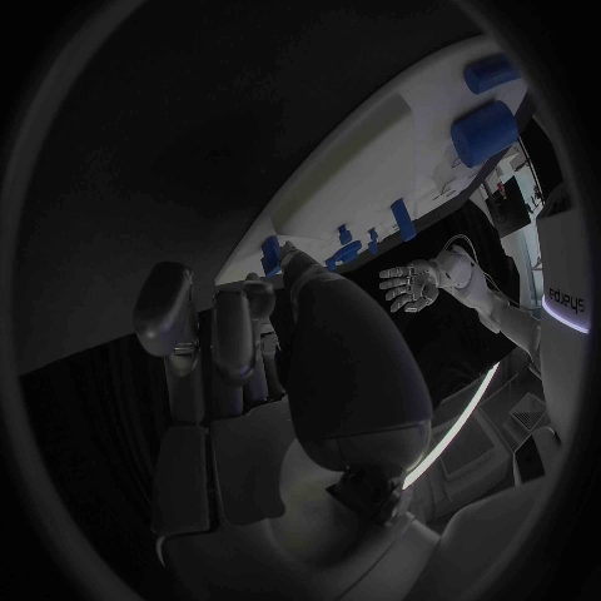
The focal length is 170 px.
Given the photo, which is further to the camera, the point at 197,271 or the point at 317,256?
the point at 317,256

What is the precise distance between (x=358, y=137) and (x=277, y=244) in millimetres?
100

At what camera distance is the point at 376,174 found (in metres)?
0.100

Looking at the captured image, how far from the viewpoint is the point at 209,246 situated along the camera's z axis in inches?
5.32

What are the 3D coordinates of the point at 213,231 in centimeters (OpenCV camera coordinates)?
(-6.5, -4.4, 12.1)

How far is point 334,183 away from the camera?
9.5 centimetres

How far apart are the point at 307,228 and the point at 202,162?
91 mm

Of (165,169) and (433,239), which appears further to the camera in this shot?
(433,239)

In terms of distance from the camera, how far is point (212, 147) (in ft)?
0.209

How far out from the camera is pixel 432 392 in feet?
3.165

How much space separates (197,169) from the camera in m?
0.070

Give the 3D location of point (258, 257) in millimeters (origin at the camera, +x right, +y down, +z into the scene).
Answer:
(-42, -38, 184)

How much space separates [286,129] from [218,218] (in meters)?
0.070

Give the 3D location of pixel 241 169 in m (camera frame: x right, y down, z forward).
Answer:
(-0.032, -0.061, 0.085)

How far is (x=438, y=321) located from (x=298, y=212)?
1268 mm

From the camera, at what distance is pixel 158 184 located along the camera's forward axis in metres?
0.063

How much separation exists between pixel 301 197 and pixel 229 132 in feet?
0.184

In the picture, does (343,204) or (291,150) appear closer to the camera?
(291,150)

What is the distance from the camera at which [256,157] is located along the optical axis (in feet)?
0.269

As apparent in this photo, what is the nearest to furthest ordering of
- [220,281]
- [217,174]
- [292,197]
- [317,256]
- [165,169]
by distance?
[165,169] → [217,174] → [292,197] → [220,281] → [317,256]

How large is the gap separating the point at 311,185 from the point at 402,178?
0.088 metres

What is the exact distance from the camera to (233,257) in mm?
160

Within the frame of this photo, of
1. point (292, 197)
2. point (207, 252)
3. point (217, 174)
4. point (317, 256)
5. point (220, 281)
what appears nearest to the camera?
point (217, 174)
